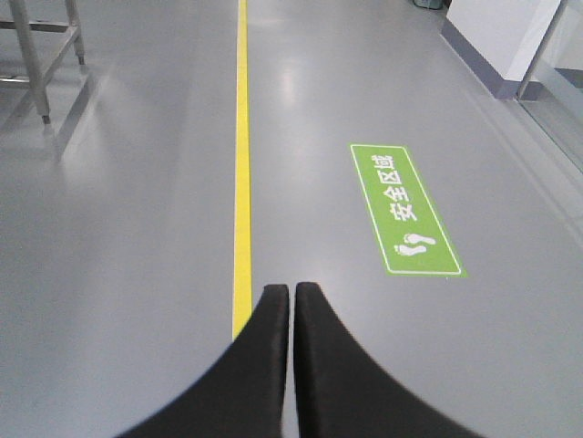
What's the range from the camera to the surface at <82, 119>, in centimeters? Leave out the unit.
191.7
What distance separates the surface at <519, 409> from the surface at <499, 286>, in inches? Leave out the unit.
16.6
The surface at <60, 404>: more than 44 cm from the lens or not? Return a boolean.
True
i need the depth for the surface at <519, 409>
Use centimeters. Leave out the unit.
118.5
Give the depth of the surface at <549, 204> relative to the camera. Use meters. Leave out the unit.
1.888
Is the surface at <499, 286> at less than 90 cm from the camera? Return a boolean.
False
